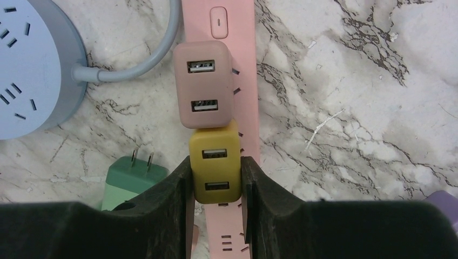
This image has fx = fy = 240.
Estimate where the pink power strip is relative to the camera in 3D, returning x, y, z in centimeters with axes x right, y down, z forward.
[-0.7, -6.8, 14.1]
